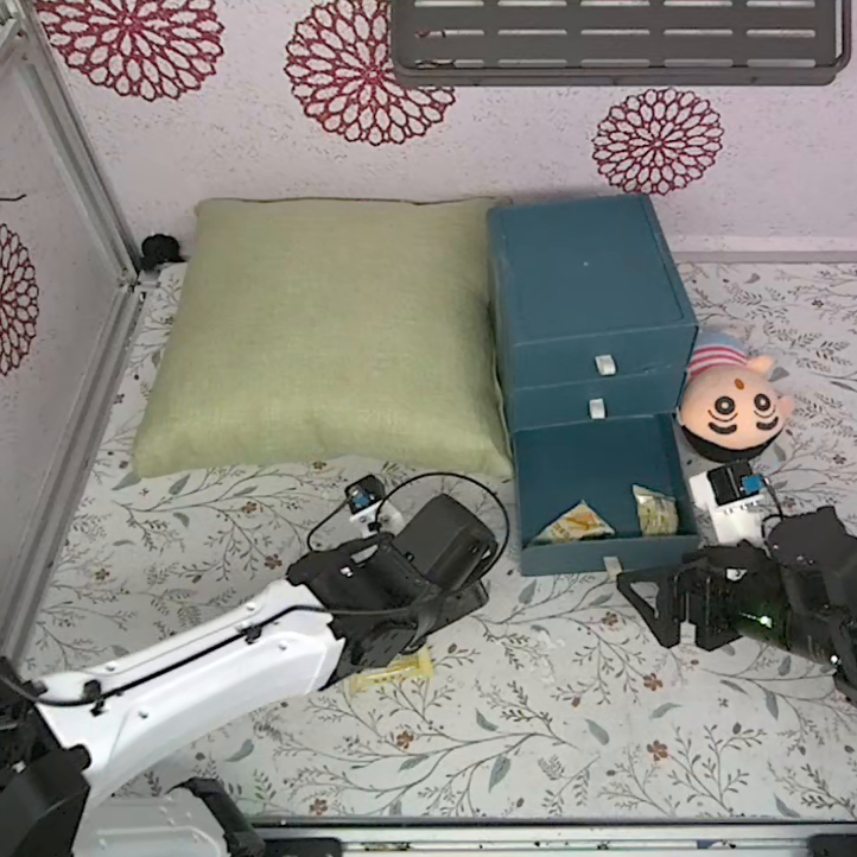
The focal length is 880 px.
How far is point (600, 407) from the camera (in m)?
0.94
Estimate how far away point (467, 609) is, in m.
0.77
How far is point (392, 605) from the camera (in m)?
0.61
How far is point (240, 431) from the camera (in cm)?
94.8
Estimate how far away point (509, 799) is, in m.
0.81
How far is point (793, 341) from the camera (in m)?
1.16
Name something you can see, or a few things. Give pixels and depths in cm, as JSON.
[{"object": "round-faced plush doll", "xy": [731, 410], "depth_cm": 97.4}, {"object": "teal drawer cabinet", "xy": [595, 309], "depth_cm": 89.2}, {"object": "green cushion pillow", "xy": [379, 346], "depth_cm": 97.5}]
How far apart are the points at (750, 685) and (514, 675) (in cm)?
23.3
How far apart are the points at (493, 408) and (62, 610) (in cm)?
49.8
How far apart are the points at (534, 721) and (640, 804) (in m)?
0.12
